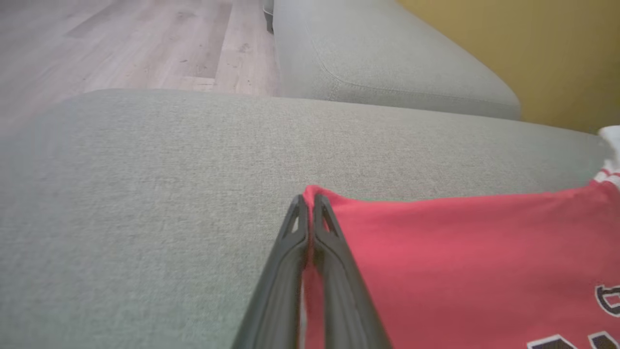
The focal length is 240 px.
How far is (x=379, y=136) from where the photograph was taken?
26.6 centimetres

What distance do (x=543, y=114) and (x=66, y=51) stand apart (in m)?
1.711

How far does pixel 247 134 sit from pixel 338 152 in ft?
0.297

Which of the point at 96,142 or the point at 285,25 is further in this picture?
the point at 285,25

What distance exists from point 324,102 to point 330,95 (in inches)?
6.53

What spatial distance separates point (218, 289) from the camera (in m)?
0.134

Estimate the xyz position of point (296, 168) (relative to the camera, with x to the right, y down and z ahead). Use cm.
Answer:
(-1.1, -1.4, 20.7)

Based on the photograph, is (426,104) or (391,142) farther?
(426,104)

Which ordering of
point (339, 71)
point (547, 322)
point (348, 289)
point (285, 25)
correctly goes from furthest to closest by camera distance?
point (285, 25) > point (339, 71) > point (547, 322) > point (348, 289)

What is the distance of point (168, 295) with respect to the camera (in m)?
0.129

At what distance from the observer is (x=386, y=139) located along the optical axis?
0.263 m

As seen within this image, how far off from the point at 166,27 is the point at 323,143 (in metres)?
1.520

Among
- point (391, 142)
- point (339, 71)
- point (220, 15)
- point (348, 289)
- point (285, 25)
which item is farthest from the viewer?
point (220, 15)

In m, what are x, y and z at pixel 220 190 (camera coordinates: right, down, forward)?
(-0.067, 0.004, 0.179)

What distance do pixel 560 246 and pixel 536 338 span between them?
7.8 centimetres

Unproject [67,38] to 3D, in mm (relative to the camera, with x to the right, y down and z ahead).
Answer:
(-1111, -672, 1010)

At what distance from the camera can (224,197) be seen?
17.6cm

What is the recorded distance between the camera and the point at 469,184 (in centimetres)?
22.7

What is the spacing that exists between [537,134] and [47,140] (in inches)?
24.20

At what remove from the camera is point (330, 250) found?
7.6 centimetres

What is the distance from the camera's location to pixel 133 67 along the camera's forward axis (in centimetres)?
94.5

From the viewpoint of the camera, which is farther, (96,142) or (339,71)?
(339,71)

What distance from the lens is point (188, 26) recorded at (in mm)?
1308
